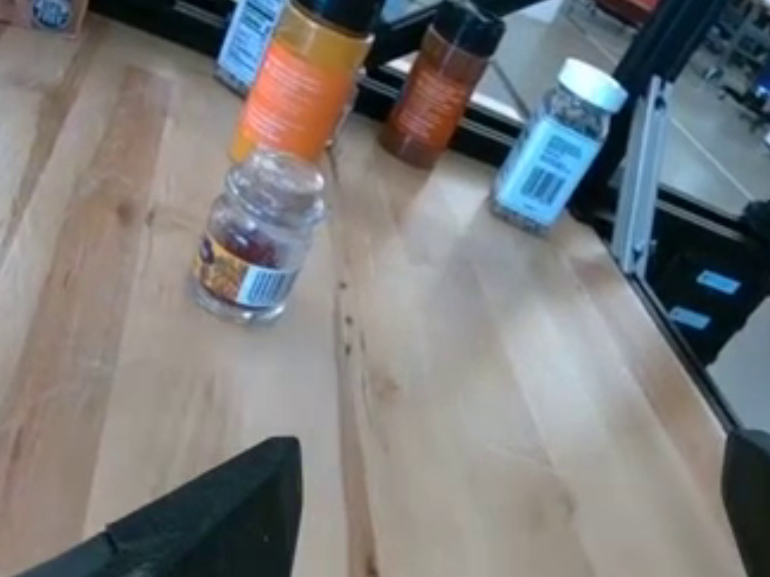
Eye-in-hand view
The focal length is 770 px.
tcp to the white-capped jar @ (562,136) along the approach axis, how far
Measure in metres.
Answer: 0.397 metres
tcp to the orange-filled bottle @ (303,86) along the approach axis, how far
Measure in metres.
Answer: 0.302 metres
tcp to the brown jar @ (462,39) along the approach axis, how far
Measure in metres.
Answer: 0.417 metres
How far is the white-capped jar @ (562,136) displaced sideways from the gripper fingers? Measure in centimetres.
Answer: 6.9 centimetres to the right
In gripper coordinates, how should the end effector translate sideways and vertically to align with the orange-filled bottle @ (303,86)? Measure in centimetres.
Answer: 7.5 centimetres to the left / 3.9 centimetres up
